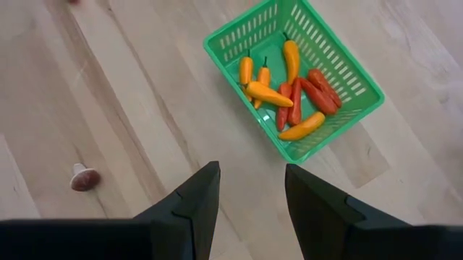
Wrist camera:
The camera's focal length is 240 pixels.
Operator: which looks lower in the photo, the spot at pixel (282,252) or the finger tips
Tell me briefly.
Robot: The spot at pixel (282,252) is lower in the photo.
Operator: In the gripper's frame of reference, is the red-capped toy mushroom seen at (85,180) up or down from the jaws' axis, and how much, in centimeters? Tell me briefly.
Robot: It's 8.1 cm down.
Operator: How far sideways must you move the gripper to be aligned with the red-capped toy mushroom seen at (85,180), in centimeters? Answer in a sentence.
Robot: Taken left-right from the claw, the red-capped toy mushroom seen at (85,180) is located 16.9 cm to the left.
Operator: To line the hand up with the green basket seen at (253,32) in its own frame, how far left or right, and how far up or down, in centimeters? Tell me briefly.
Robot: You'd move 1.1 cm to the right and 6.7 cm up.
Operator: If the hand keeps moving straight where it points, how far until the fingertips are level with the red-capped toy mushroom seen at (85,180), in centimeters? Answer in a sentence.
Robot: The along-axis distance from the fingertips to the red-capped toy mushroom seen at (85,180) works out to 11.9 cm.
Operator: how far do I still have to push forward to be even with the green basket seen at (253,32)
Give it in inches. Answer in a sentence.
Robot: The gripper's remaining advance to be level with the green basket seen at (253,32) is 7.4 in.
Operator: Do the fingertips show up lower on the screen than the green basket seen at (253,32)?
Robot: Yes.
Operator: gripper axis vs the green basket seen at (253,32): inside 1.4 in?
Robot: No
